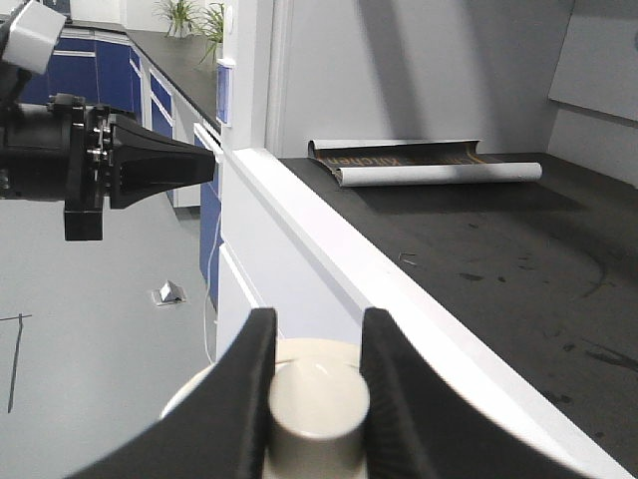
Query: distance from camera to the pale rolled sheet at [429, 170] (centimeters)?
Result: I'd say 88 centimeters.
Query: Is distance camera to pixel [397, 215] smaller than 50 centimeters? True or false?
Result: False.
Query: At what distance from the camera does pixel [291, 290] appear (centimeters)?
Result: Depth: 71 centimeters.
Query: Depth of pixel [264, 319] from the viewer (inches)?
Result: I'd estimate 4 inches.
